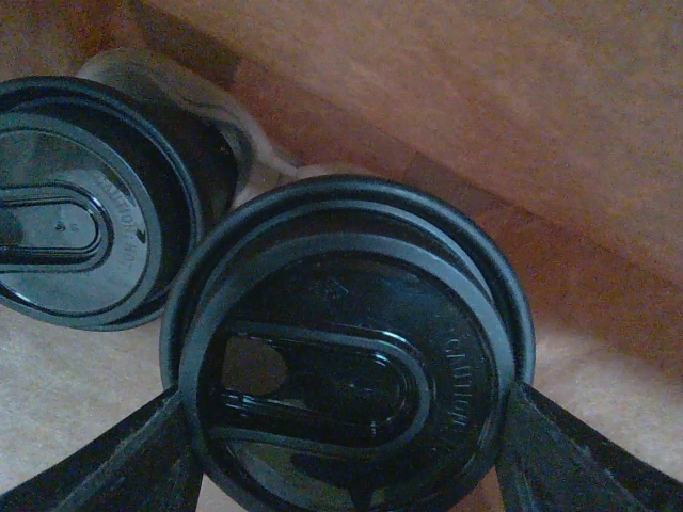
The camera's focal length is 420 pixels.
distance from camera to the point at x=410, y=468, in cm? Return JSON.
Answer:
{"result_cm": 9.2}
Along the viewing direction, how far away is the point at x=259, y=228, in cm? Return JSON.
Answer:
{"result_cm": 9.4}
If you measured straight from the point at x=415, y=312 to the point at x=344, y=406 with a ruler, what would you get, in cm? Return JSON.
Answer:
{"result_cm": 2.7}
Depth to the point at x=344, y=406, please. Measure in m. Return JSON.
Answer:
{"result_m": 0.091}
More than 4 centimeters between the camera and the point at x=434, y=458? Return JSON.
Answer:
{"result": true}
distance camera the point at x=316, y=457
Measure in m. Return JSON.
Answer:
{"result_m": 0.092}
